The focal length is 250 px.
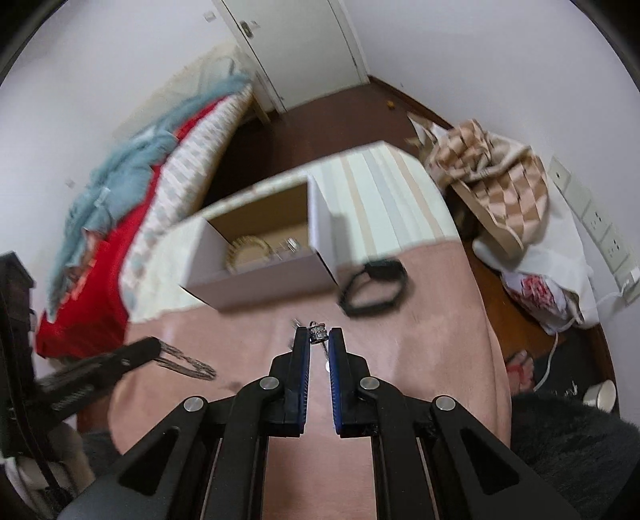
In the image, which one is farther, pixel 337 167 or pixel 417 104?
pixel 417 104

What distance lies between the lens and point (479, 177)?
545mm

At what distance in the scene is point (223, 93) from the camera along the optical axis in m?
1.269

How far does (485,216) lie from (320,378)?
0.535 meters

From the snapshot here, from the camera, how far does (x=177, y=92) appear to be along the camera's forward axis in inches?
57.86

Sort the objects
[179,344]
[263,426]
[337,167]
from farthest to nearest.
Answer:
[337,167], [179,344], [263,426]

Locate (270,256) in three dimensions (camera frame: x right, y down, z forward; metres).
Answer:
(-0.066, -0.021, 0.334)

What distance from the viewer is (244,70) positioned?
1.443 metres

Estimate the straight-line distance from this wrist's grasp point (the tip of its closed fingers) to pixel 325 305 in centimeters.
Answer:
13.7

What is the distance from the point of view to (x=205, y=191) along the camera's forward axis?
30.59 inches

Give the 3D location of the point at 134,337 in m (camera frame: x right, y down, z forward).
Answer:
(-0.350, 0.126, 0.360)

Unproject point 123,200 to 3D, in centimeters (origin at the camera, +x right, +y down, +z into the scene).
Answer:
(-64.8, -23.8, 60.3)

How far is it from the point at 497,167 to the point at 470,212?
16.0 cm

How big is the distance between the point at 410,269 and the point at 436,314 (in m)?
0.059

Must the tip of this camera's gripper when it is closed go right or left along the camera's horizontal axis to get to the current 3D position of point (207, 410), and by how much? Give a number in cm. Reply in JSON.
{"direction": "left", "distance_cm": 3.4}

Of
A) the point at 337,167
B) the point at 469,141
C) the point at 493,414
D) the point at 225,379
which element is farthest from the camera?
the point at 469,141

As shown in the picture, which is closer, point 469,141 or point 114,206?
point 469,141

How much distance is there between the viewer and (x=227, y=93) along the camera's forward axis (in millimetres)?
1267

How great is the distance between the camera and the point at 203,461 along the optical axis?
0.046 m

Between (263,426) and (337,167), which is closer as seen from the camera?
(263,426)

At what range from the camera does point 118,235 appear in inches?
21.75

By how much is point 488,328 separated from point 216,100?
1855 millimetres

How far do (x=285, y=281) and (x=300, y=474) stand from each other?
20.4 centimetres

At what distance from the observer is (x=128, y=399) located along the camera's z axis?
283 mm

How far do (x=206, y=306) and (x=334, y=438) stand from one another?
0.250m

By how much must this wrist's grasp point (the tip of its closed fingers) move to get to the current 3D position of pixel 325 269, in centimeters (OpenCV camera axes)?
(0.6, -3.8, 11.9)

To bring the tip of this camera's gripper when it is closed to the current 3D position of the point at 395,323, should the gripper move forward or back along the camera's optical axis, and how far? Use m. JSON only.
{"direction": "forward", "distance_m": 0.099}
